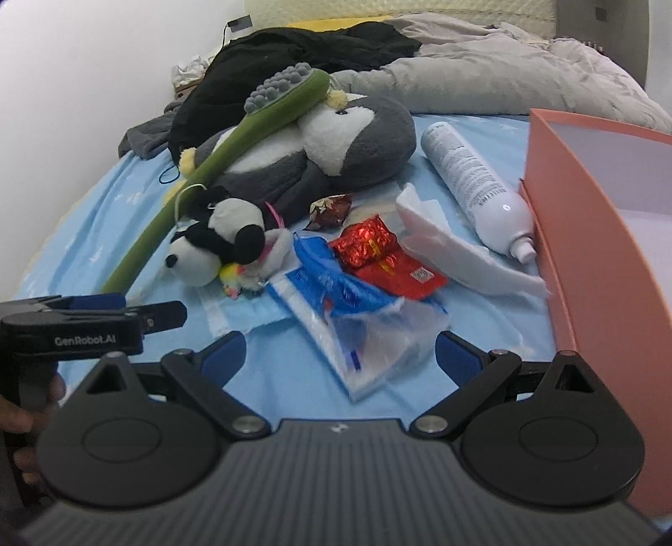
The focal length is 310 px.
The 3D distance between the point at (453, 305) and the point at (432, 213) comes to 5.0 in.
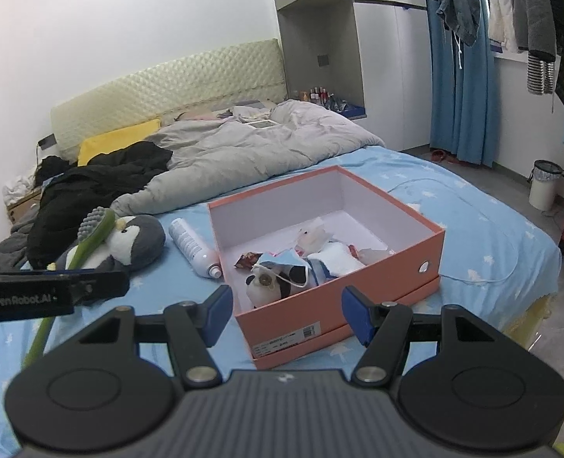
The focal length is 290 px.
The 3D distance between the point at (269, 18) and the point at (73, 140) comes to 68.6 in.
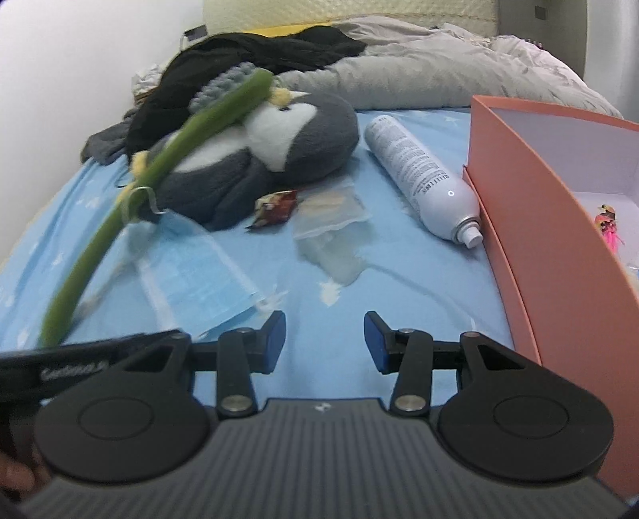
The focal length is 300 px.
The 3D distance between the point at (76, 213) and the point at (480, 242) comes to 27.7 in.
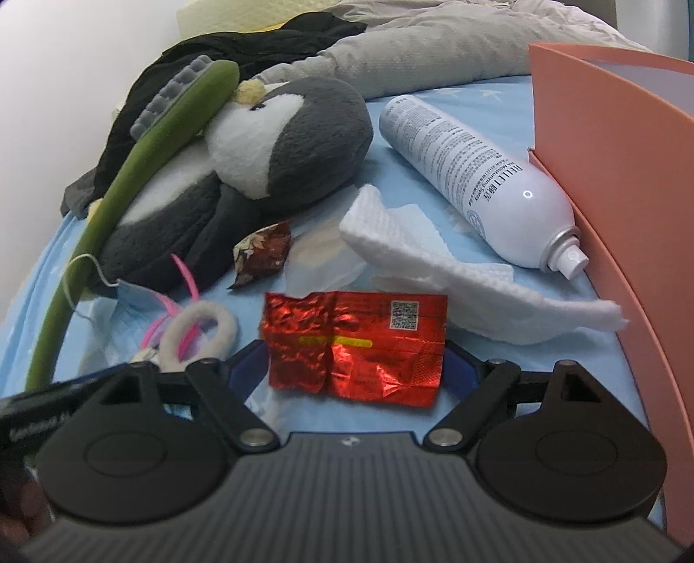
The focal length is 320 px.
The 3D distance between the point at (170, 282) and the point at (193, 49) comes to 18.0 in.
